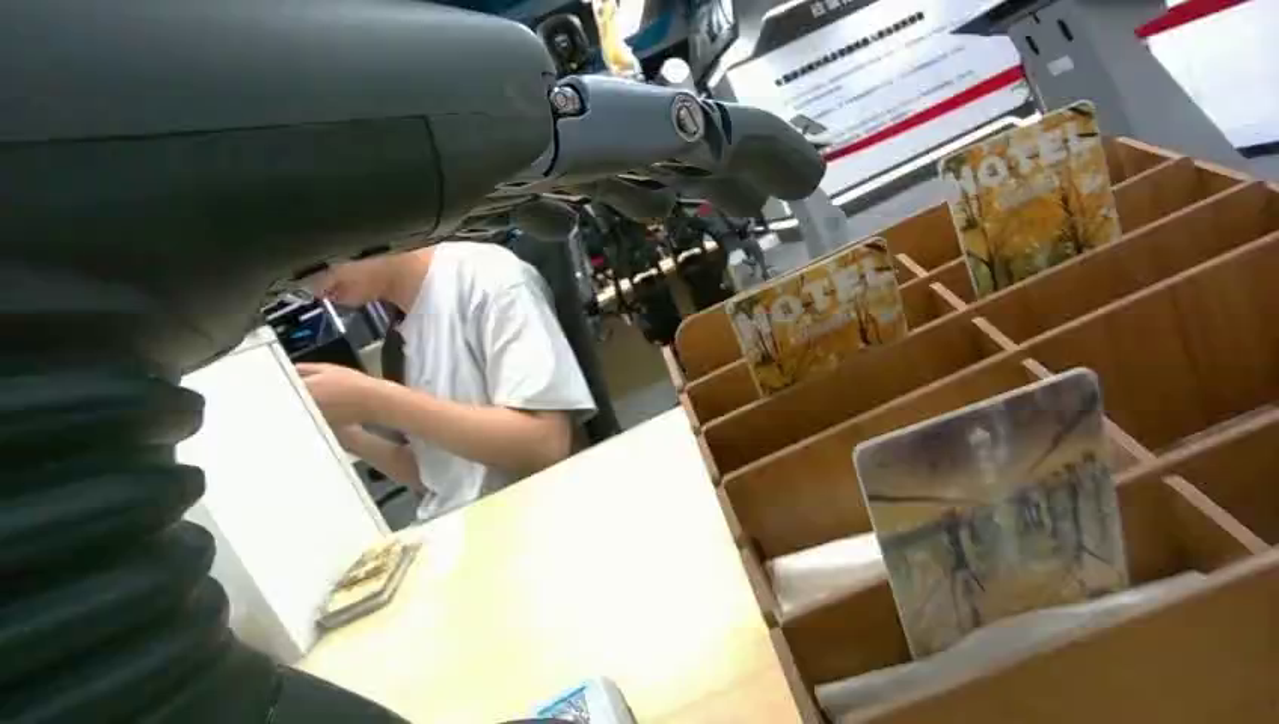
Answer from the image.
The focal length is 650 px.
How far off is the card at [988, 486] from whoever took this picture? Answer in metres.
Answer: 0.133 metres
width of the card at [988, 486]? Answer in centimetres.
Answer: 5.0 centimetres
